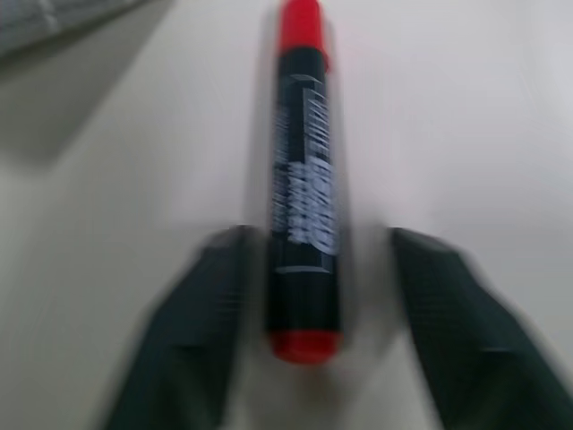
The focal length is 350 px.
Pixel (455, 220) is how far from the camera?
97mm
Locate a red marker and estimate the distance from the camera (mm).
(303, 196), 93mm
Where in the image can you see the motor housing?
I'd need a view that shows the motor housing, and this one doesn't.
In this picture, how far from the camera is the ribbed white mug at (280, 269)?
I'd need a view that shows the ribbed white mug, and this one doesn't.
